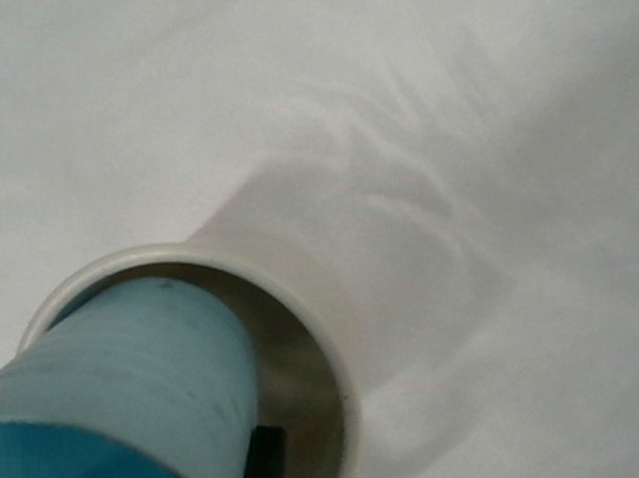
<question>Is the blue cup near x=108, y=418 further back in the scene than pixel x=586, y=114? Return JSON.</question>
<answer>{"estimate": false}</answer>
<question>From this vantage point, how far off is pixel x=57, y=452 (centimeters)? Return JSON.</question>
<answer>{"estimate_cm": 16.9}</answer>
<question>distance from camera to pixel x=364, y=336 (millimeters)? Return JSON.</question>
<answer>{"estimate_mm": 244}</answer>
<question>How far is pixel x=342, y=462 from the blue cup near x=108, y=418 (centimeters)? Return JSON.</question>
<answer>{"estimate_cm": 10.5}</answer>
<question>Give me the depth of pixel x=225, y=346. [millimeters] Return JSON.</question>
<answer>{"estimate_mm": 159}</answer>
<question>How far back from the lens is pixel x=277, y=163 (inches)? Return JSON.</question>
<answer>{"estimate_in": 9.3}</answer>
